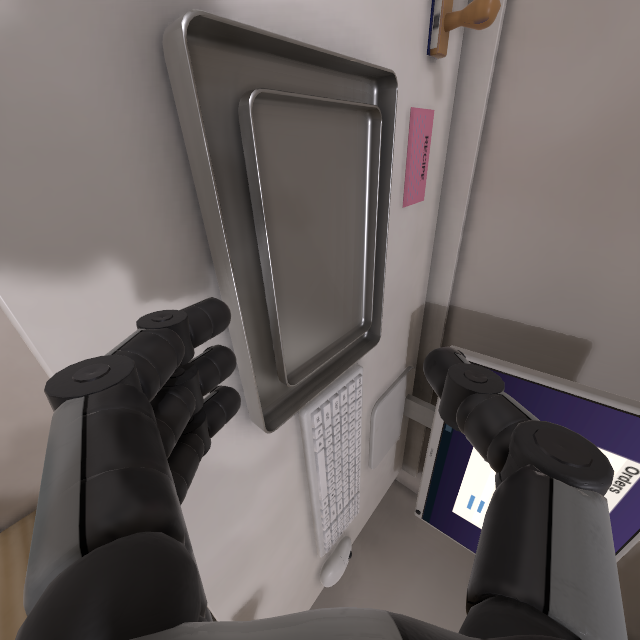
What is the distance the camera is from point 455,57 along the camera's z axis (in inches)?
17.24

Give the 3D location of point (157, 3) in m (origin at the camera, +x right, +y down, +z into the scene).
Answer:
(-0.094, -0.183, 0.167)

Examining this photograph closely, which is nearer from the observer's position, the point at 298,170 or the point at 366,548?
the point at 298,170

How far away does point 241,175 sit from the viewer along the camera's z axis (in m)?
0.234

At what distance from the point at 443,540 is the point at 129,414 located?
3.707 ft

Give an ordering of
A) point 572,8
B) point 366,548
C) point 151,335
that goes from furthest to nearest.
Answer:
point 366,548
point 572,8
point 151,335

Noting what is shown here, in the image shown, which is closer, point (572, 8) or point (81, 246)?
point (81, 246)

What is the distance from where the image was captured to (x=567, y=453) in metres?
0.075

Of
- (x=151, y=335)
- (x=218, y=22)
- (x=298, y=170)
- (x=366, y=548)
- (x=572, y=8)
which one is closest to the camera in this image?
(x=151, y=335)

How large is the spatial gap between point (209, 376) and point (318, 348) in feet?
0.884

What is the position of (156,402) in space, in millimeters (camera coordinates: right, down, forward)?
(-53, 27, 94)

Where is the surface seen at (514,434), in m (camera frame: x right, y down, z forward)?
(0.056, 0.033, 0.082)

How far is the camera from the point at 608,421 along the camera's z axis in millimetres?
391

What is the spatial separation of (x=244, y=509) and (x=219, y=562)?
0.070m

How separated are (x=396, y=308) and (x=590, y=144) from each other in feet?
1.166

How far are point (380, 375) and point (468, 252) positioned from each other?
300 mm

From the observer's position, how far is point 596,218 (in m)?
0.432

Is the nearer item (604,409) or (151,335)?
(151,335)

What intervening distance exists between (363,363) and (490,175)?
15.39 inches

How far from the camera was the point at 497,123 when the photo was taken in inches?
18.17

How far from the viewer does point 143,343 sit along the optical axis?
0.274ft

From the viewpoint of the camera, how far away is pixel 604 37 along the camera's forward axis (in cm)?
36.1

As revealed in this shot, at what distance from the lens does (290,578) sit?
0.551 meters
